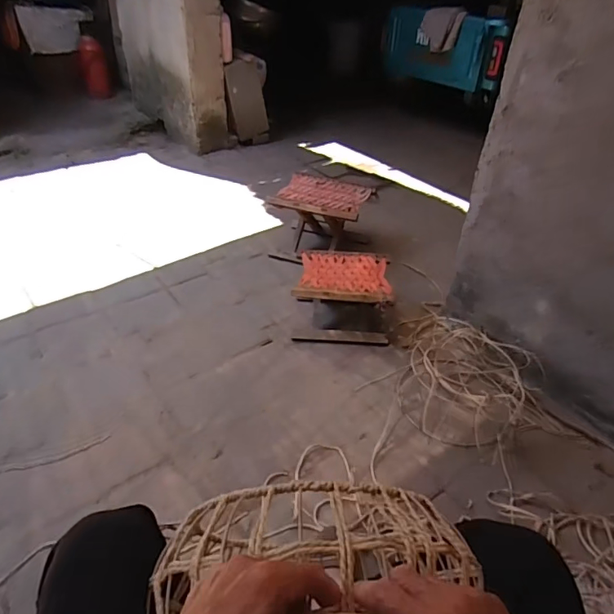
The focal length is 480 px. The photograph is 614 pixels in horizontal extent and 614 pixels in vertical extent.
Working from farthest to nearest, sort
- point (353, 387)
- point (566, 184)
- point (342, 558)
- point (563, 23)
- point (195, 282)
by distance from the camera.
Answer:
point (195, 282), point (353, 387), point (566, 184), point (563, 23), point (342, 558)

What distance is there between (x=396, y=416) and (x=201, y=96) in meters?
2.056

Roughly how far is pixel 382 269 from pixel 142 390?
76.0 centimetres

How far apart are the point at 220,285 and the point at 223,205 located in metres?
0.625

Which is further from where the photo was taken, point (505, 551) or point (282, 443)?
point (282, 443)

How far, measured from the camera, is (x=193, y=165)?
8.368ft

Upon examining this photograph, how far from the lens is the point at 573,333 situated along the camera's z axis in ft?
3.921

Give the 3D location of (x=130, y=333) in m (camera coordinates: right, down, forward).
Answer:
(-0.536, 0.080, 1.445)

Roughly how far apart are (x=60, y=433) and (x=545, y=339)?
124.4 cm

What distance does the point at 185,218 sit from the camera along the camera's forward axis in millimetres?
2062

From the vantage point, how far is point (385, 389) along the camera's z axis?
51.00 inches

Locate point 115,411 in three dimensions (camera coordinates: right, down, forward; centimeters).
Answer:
(-47.8, 26.2, 119.0)

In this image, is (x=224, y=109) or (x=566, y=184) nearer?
(x=566, y=184)

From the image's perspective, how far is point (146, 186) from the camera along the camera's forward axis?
7.598ft

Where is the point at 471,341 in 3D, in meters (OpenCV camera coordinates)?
(0.495, 0.104, 1.434)

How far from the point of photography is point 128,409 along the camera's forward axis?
119.7 cm

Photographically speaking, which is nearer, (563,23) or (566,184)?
(563,23)

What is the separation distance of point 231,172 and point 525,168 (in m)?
1.694

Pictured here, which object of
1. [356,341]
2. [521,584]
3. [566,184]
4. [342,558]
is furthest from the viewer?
[356,341]

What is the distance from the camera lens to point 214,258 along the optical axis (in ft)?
5.889

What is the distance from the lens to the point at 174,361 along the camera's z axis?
1.333m

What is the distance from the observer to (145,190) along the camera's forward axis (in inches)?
89.58

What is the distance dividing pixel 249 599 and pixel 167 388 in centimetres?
103.6
